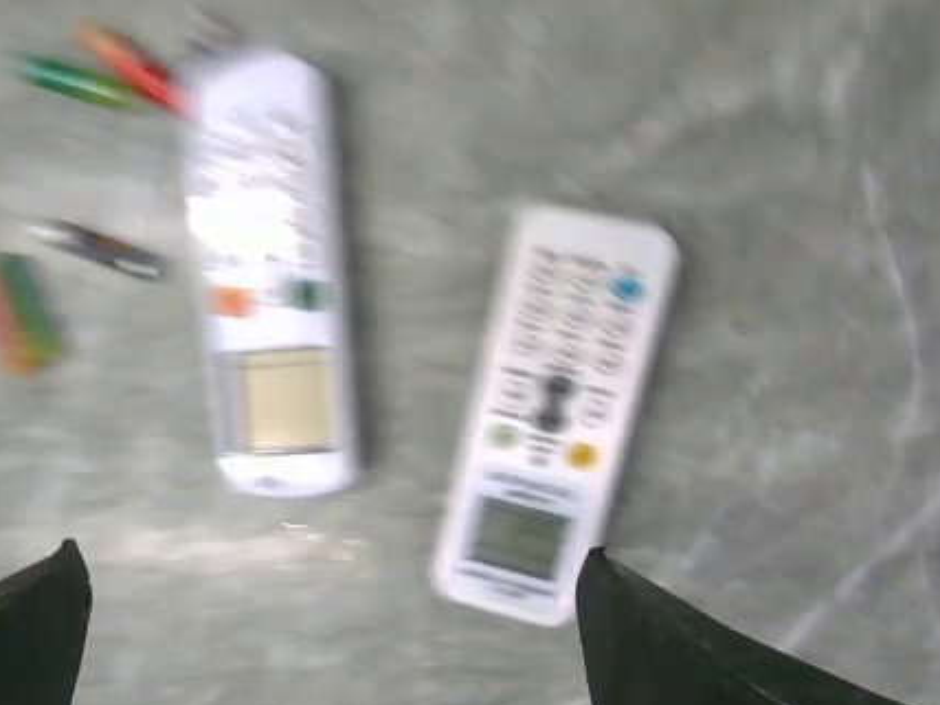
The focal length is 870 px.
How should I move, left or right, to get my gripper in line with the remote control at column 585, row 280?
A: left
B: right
B: right

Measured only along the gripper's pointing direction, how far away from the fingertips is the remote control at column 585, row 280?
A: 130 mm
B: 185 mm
A: 130 mm

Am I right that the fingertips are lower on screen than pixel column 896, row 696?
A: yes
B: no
B: no

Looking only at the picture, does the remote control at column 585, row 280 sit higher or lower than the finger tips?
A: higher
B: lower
A: higher

